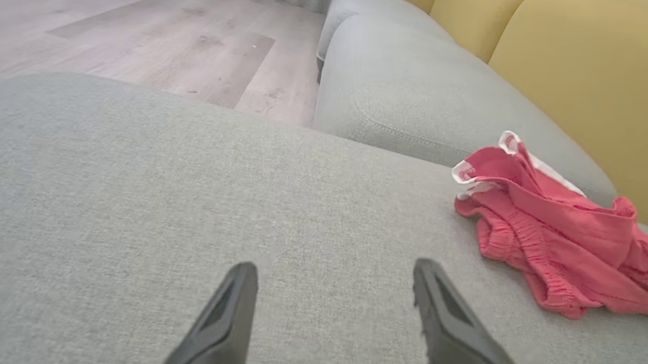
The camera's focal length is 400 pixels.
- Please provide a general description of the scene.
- The photo shows a grey upholstered sofa with yellow back cushions, on which a crumpled piece of reddish-pink fabric with white trim is lying. The two dark fingers of a gripper are visible at the bottom edge. A light wood-look floor can be seen in the upper left.
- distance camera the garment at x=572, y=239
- 283 mm.
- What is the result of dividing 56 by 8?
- The result is 7.
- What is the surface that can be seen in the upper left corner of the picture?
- It is a light-coloured floor with a wood-plank appearance.
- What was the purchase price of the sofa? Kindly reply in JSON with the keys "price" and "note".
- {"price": null, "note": "The price of the sofa cannot be determined from the photo."}
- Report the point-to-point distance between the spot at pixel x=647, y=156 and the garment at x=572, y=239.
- 675 mm.
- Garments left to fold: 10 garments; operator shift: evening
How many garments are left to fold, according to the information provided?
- There are 10 garments left to fold.
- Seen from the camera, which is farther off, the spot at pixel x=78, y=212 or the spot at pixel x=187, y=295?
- The spot at pixel x=78, y=212.
